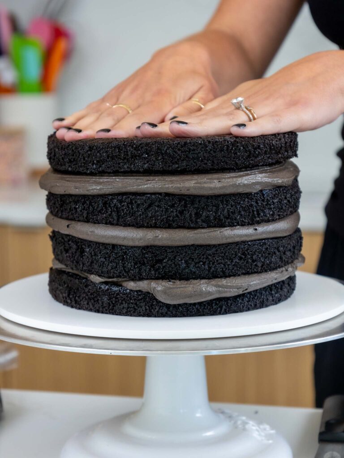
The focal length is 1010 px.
Give the depth of the cake top layer at pixel x=169, y=154 relative to the camera. (Unit: centimeters) Tell me briefly.
=> About 65.9 centimeters.
depth of the layered chocolate cake
(Unit: centimeters) Tell me briefly.
=> 66.7 centimeters or so.
For this image, determine the depth of the chocolate frosting layer at pixel x=171, y=183. (Unit: centimeters) Tell me briefly.
=> About 65.8 centimeters from the camera.
What distance is the point at x=255, y=1 from the camera at? (Unit: centimeters) Tell me briefly.
=> Roughly 92.5 centimeters.
What's the 3D distance the chocolate frosting layer at pixel x=171, y=183 to the layered chocolate cake at pixel x=174, y=224? (Unit: centimeters) Answer in a sentence.
=> It's about 2.8 centimeters.
Using depth, how far is the cake top layer at pixel x=169, y=154 from the point at x=257, y=255? (Unit: centimeters) Tell me briefly.
=> About 9.2 centimeters apart.
Check whether the distance from the camera to the point at x=247, y=209 is below 100 centimeters. Reply YES or NO.
=> YES
